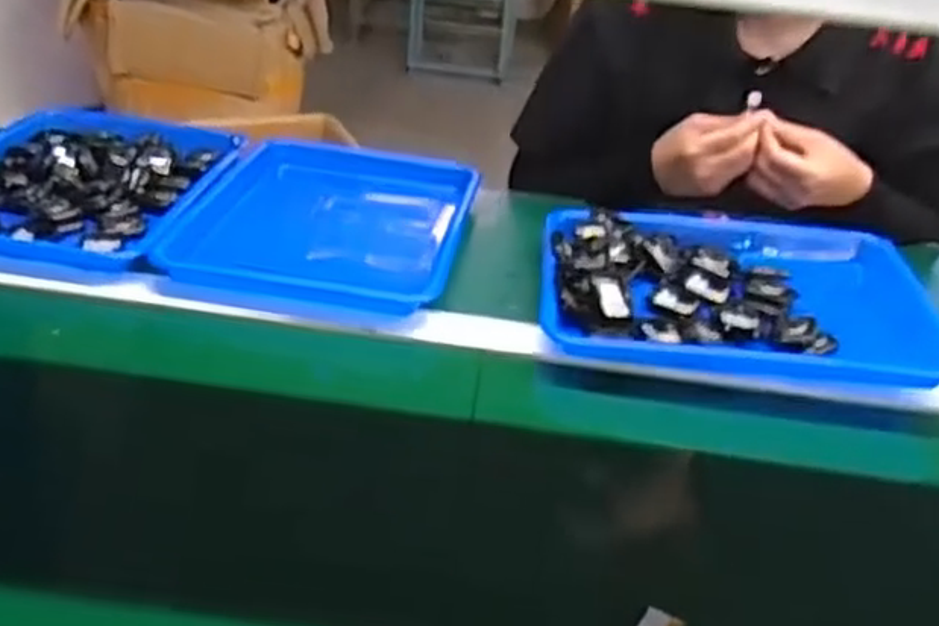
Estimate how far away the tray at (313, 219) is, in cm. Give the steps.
Endpoints: (170, 224), (458, 250)
Physical size ≈ 28.5 cm
Size in pixels = sqrt((458 - 170)^2 + (250 - 224)^2) = 289 px
Focal length ≈ 950 px
Distance = focal length * physical size / size in pixels = 950 * 28.5 / 289 = 93.7 cm
